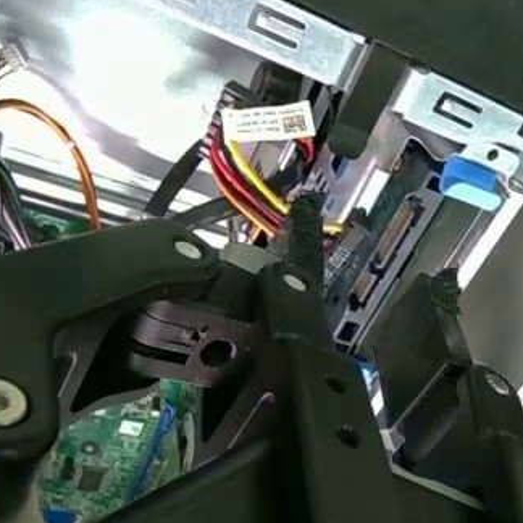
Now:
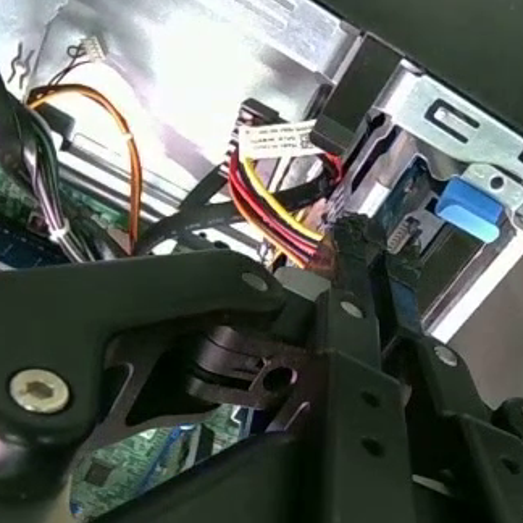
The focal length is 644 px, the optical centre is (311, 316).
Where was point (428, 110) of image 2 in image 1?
[436, 104]
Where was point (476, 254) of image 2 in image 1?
[474, 220]
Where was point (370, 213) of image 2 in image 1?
[372, 198]
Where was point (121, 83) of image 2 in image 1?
[48, 88]
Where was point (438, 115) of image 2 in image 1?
[444, 107]
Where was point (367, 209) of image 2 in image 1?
[367, 193]
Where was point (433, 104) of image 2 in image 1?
[440, 97]
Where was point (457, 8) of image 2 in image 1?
[460, 9]
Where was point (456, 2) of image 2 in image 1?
[459, 3]
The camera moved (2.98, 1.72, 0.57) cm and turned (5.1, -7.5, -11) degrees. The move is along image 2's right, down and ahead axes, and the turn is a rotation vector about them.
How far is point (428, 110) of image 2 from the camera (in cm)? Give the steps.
In image 1: (436, 104)
Lens distortion: small
With the camera's turn undone = (436, 104) rotated by (-5.1, 7.5, 11) degrees = (556, 195)
Shift in x = 556 − 428 = 128 px
Pixels from centre = 556 − 311 = 245 px
Depth = (focal length × move right − pixels from centre × move ahead) / shift = (644 × 2.98 − 245 × 0.57) / 128 = (1919.12 − 139.65) / 128 = 1779.47 / 128 = 13.9 cm
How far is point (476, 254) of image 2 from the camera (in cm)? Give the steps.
In image 1: (474, 220)
Lens distortion: small
With the camera's turn undone = (474, 220) rotated by (-5.1, 7.5, 11) degrees = (576, 317)
Shift in x = 576 − 476 = 100 px
Pixels from centre = 576 − 311 = 265 px
Depth = (focal length × move right − pixels from centre × move ahead) / shift = (644 × 2.98 − 265 × 0.57) / 100 = (1919.12 − 151.05) / 100 = 1768.07 / 100 = 17.7 cm
